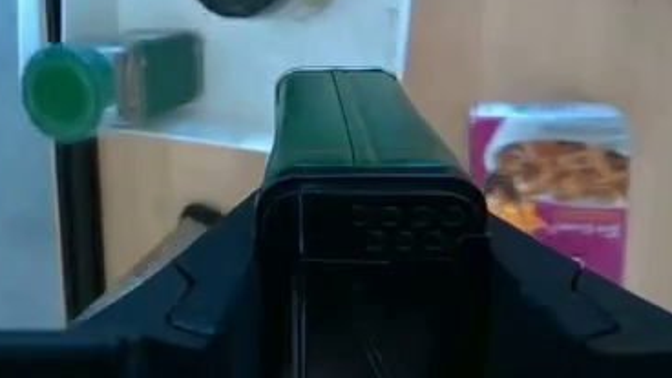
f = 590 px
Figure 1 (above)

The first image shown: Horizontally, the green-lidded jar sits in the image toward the left.
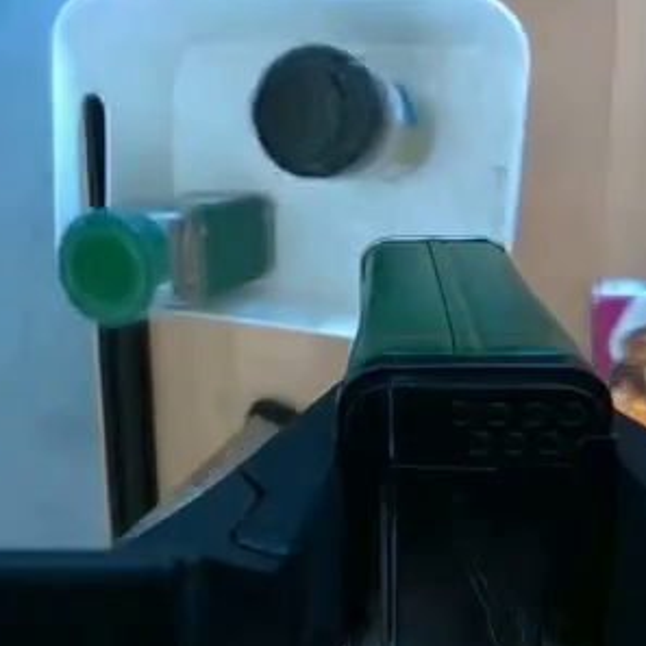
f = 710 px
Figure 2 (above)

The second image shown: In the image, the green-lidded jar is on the left.
